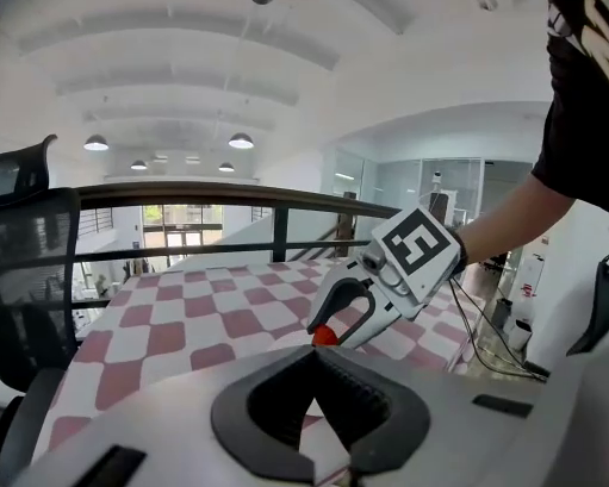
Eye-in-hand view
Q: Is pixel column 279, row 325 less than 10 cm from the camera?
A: no
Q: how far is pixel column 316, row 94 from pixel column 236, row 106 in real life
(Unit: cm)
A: ~199.3 cm
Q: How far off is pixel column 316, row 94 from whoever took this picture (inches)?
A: It's about 121.2 in away.
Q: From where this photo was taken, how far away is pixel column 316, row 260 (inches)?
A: It's 29.4 in away.
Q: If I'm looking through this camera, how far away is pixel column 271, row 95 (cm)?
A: Somewhere near 340.9 cm.
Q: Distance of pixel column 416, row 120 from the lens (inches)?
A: It's roughly 70.9 in from the lens.
